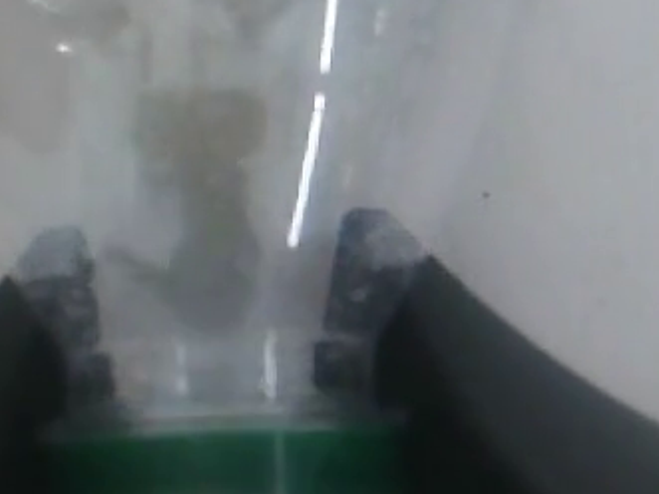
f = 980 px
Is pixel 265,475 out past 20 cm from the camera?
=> no
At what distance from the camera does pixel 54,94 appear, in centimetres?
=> Its depth is about 13.1 cm.
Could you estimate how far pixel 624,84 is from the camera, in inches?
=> The depth is 4.9 in.
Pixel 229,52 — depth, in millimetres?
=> Somewhere near 128 mm.
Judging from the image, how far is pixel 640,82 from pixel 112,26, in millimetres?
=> Around 68 mm.
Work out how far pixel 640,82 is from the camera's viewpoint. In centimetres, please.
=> Pixel 640,82 sits about 12.4 cm away.
